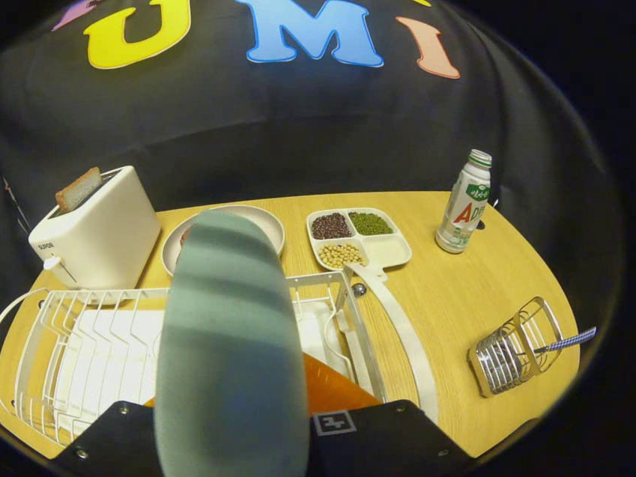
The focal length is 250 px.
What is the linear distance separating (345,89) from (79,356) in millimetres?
790

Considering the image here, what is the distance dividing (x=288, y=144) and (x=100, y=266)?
49.5 centimetres

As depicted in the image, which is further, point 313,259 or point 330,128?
point 330,128

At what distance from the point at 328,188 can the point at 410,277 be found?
1.307 ft

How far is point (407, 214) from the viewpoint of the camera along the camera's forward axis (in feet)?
1.578

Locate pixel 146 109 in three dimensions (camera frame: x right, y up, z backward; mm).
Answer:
(-360, 353, -381)

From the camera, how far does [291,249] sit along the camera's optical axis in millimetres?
385

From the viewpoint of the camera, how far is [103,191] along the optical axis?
0.229m

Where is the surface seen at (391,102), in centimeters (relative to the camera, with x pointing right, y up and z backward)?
(22.0, 41.4, -54.5)

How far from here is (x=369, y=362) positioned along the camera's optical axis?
176 millimetres

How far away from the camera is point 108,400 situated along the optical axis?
13.6 cm

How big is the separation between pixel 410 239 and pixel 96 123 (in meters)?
0.751

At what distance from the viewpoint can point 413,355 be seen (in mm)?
118

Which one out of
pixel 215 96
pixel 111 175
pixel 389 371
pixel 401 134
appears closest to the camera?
pixel 389 371

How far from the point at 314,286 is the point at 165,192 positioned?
47.7cm

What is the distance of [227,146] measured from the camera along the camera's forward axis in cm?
50.8

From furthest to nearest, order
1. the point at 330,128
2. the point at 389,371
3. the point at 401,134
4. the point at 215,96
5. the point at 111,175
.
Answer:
the point at 401,134 > the point at 330,128 > the point at 215,96 > the point at 111,175 > the point at 389,371

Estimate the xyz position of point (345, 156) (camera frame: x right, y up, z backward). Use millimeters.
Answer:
(81, 246, -612)

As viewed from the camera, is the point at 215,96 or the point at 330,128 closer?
the point at 215,96

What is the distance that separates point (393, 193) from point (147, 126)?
601 mm

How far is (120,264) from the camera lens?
0.245 metres

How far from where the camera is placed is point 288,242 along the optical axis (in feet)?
1.313

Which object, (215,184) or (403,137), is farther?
(403,137)
